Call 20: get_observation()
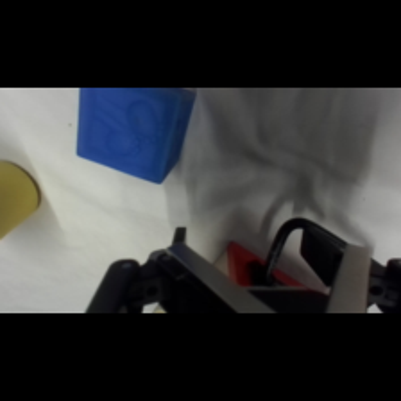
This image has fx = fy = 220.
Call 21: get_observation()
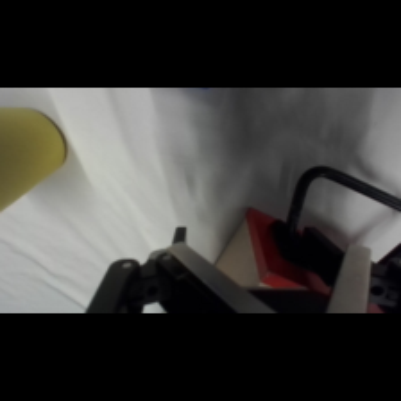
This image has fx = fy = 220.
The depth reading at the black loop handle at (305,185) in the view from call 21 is 6 inches.
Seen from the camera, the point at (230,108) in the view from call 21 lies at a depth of 6 inches.
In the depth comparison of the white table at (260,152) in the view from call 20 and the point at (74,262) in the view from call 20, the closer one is the white table at (260,152) in the view from call 20.
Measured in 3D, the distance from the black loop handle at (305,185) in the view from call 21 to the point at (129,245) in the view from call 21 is 7 inches.
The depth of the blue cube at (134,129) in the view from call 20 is 5 inches.
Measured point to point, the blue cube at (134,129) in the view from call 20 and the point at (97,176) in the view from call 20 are 4 inches apart.
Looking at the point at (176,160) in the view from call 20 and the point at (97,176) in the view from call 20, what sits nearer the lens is the point at (176,160) in the view from call 20.
